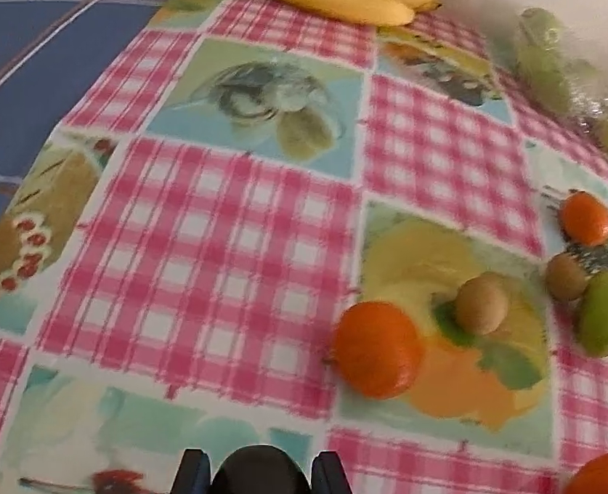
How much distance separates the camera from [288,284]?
0.193 metres

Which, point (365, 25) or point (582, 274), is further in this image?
point (365, 25)

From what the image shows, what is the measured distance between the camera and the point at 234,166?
0.737 ft

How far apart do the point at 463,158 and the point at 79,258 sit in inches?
9.22

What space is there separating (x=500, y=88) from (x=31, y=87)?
37.1 cm

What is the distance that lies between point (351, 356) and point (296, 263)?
6.0 cm

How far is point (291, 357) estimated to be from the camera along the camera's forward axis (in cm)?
17.3

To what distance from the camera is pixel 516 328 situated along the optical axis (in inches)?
8.32

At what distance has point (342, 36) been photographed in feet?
1.113

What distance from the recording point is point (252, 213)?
0.691ft

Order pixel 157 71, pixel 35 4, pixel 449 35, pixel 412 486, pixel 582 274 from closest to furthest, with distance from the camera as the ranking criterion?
pixel 412 486, pixel 582 274, pixel 157 71, pixel 35 4, pixel 449 35

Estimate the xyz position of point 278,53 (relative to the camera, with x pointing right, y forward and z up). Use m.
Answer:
(-0.015, 0.298, 0.140)

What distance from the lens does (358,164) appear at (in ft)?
0.811

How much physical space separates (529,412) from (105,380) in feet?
0.626

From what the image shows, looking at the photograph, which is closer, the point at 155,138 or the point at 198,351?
the point at 198,351

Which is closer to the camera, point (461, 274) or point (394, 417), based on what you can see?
point (394, 417)

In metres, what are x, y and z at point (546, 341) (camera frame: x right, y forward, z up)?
(0.132, 0.212, -0.044)

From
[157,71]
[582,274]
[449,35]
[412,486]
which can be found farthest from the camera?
[449,35]

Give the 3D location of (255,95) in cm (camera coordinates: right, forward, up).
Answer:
(-2.8, 26.5, 9.5)

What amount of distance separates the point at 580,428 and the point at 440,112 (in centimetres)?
22.2

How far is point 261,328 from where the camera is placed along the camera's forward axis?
7.00 inches

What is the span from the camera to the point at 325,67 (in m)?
0.299

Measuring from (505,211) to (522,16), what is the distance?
0.259m
